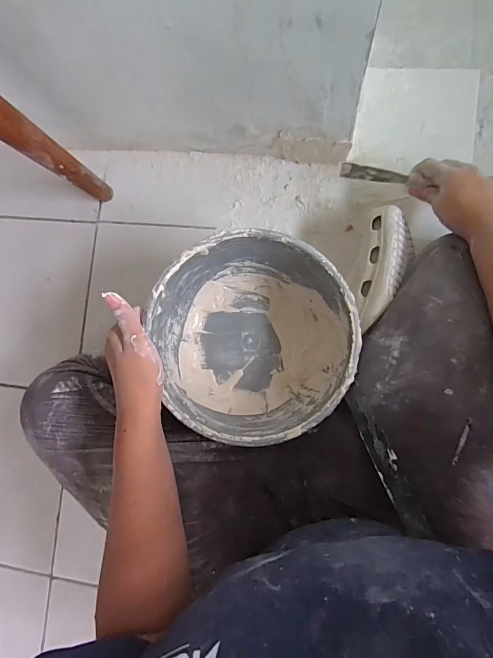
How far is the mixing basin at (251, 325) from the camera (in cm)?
46.0
